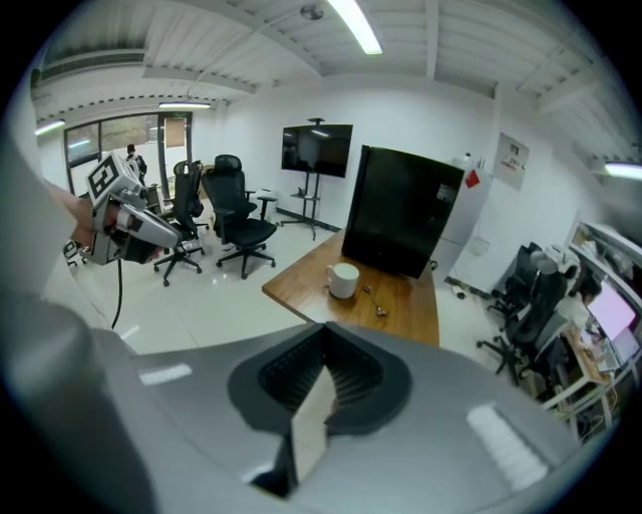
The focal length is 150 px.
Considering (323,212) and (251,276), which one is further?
(323,212)

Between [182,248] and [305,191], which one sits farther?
[305,191]

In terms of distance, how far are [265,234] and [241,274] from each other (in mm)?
529

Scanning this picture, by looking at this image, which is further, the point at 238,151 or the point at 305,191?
the point at 238,151

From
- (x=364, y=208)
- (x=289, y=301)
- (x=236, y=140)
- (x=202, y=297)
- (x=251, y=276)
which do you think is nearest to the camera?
(x=289, y=301)

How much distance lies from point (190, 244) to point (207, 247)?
1.101 feet

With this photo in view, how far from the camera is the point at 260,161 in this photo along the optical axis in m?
2.97

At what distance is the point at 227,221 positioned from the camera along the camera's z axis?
4.825 feet

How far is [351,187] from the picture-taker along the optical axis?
88.89 inches

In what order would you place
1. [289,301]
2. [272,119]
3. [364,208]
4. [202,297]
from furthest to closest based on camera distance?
[272,119], [202,297], [364,208], [289,301]

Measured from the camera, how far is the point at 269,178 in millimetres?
3030

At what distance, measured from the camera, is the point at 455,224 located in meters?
1.28

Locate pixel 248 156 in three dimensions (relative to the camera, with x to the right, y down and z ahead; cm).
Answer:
(-178.9, -235.0, 309.4)

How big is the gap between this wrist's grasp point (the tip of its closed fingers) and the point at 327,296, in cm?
39.9

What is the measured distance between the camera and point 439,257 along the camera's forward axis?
5.022 ft

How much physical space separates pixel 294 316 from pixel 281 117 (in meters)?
3.41

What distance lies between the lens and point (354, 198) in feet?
1.95

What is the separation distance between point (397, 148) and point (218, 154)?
15.994ft

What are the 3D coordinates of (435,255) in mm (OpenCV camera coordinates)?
(1356, 35, 1544)

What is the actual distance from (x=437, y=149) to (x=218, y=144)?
5397 millimetres

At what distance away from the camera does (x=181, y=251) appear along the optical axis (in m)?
1.38

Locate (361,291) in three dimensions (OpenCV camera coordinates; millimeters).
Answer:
(146, 143, 532)

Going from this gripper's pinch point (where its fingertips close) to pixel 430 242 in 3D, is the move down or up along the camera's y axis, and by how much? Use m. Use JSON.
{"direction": "up", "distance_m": 0.092}

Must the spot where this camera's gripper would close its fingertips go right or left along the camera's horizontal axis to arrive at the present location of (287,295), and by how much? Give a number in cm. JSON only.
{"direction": "left", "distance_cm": 10.5}

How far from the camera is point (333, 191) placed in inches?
96.05

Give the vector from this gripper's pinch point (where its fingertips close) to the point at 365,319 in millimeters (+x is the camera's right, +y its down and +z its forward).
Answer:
(141, 152, 322)

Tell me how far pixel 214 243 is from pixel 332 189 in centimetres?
205.4
